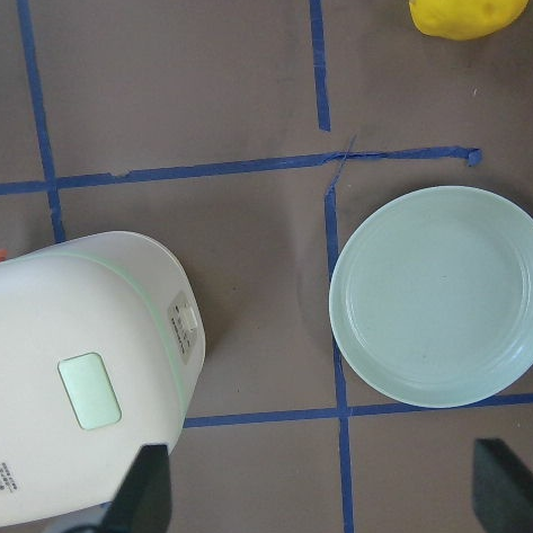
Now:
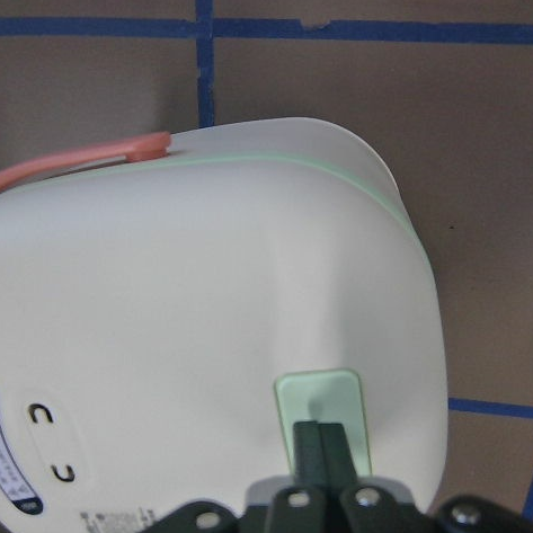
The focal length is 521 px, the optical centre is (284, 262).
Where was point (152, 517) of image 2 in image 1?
[5, 468]
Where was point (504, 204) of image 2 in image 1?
[262, 268]
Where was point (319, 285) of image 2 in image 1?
[72, 311]
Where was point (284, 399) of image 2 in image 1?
[65, 375]
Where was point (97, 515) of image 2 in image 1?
out of view
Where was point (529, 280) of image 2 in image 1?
[292, 316]
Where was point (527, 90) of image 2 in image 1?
[256, 198]
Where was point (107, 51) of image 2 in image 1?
out of view
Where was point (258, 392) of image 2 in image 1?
[51, 374]
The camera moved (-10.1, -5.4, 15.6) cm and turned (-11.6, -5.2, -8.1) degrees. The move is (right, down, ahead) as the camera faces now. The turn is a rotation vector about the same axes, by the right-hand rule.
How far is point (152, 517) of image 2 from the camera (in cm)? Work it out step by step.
Same point in image 1: (5, 468)
Lens distortion: small
Without the rotation = (5, 468) rotated by (11.6, 5.2, 8.1) degrees = (58, 314)
Disparity in y = 314 − 517 = -203 px
Pixels from centre = 314 − 262 = 52 px
Depth = (focal length × move down − pixels from centre × move ahead) ÷ disparity = (521 × (-5.4) − 52 × 15.6) ÷ (-203) = (-2813.4 − 811.2) ÷ (-203) = -3624.6 ÷ (-203) = 17.9 cm
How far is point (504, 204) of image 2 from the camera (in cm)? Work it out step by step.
Same point in image 1: (262, 268)
Lens distortion: small
Without the rotation = (262, 268) rotated by (11.6, 5.2, 8.1) degrees = (316, 162)
Disparity in x = 316 − 504 = -188 px
Pixels from centre = 316 − 284 = 32 px
Depth = (focal length × move right − pixels from centre × move ahead) ÷ disparity = (521 × (-10.1) − 32 × 15.6) ÷ (-188) = (-5262.1 − 499.2) ÷ (-188) = -5761.3 ÷ (-188) = 30.6 cm
